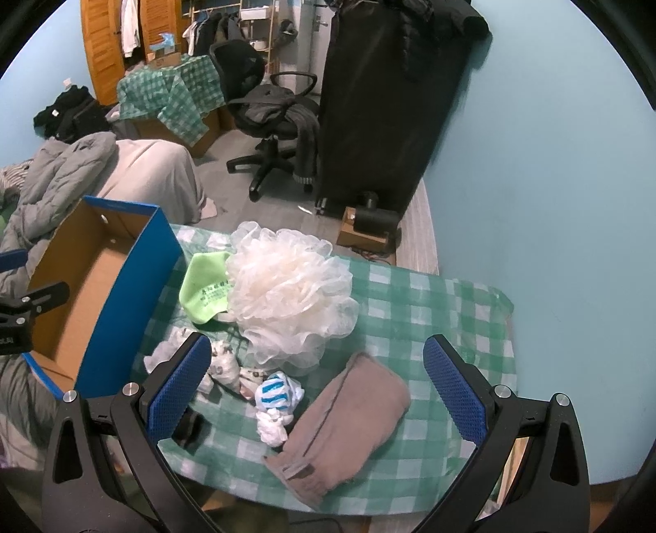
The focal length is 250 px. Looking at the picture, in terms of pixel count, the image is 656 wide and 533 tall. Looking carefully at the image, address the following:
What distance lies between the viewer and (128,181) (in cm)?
82.5

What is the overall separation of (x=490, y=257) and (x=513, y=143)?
277 mm

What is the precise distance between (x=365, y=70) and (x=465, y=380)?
0.956 metres

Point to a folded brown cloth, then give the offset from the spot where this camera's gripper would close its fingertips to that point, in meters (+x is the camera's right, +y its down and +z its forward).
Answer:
[348, 418], offset (0.035, 0.141, 0.127)

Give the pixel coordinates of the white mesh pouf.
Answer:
[291, 297]

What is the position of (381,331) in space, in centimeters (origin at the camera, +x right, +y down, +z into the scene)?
(9.2, 9.4, 35.0)

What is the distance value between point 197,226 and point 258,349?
48.89 inches

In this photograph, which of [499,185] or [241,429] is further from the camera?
[499,185]

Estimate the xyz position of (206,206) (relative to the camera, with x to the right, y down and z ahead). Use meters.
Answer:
(-0.647, -0.353, 1.355)

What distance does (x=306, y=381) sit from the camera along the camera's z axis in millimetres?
306

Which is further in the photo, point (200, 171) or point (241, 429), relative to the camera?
point (200, 171)

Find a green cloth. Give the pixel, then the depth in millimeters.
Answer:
(205,293), 326 millimeters

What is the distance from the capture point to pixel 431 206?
90.1 cm

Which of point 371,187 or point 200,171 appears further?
point 200,171

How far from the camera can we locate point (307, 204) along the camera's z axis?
143.3 centimetres

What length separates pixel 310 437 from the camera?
23.8cm

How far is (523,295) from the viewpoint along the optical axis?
35.5 cm

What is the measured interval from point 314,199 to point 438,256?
0.872m

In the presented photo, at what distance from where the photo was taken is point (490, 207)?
504mm

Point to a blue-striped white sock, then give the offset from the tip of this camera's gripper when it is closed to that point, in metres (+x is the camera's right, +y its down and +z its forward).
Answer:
(276, 389), offset (-0.046, 0.100, 0.126)

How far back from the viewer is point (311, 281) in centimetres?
25.2
